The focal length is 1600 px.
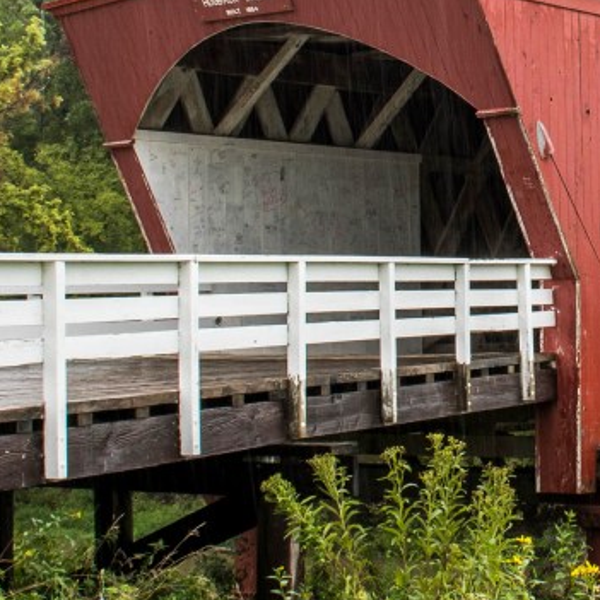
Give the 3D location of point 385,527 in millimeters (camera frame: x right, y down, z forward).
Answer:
(470, 1256, 8767)

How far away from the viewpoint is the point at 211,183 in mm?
14985

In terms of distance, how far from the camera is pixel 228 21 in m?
13.1

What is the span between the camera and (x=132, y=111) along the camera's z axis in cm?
1422

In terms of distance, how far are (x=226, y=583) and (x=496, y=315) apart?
477cm

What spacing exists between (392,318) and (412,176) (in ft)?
22.5

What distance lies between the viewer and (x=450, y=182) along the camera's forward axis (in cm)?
1745

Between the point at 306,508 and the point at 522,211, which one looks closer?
the point at 306,508

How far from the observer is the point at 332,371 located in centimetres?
1027

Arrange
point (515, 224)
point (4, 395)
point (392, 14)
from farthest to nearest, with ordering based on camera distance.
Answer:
point (515, 224) → point (392, 14) → point (4, 395)

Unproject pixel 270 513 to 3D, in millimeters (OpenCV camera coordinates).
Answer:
(-178, 1308, 9769)

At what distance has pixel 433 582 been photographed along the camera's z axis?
8.09 meters

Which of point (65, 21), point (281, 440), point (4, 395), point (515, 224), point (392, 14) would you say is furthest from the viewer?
point (515, 224)

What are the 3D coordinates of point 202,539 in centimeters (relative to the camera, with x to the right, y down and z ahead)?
(-69, 170, 1135)

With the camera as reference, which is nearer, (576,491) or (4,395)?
(4,395)

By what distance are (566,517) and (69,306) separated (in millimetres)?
5210

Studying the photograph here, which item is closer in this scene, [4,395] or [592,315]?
[4,395]

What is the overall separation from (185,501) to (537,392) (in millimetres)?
16856

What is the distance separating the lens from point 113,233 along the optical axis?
30.2 meters

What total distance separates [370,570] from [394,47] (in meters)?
4.51

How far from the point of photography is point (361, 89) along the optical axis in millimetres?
16375

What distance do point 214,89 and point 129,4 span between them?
4.97 ft

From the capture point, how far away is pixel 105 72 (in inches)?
564
